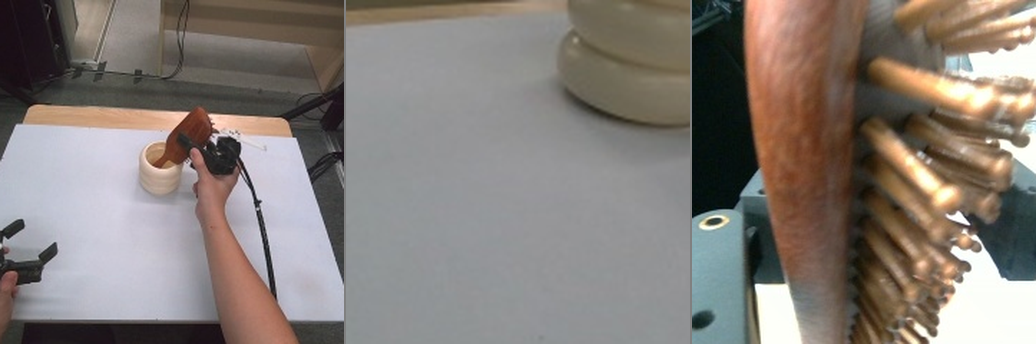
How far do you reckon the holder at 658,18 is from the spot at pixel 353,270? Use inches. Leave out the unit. 8.1
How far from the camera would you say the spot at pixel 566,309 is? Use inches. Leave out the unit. 8.3
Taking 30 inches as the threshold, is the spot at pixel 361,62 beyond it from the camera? no
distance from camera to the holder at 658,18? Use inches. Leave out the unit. 12.6
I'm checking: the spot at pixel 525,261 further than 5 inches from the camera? yes
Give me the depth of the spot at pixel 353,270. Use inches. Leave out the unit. 8.4
